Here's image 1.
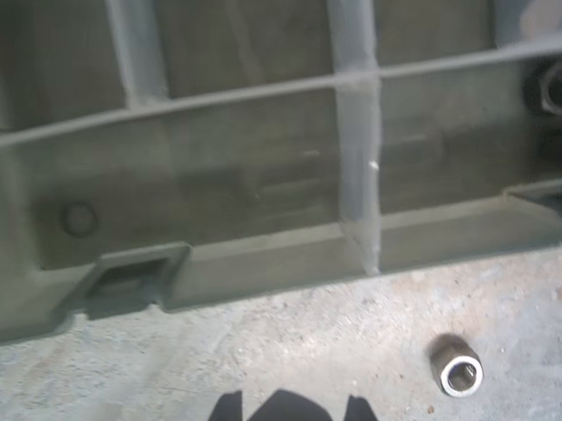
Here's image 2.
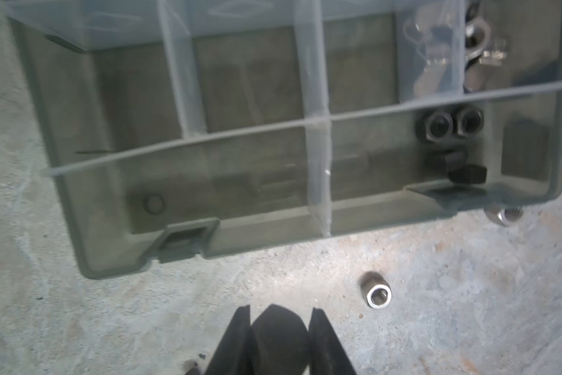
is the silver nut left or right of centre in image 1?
right

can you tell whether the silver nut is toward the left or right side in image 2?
right

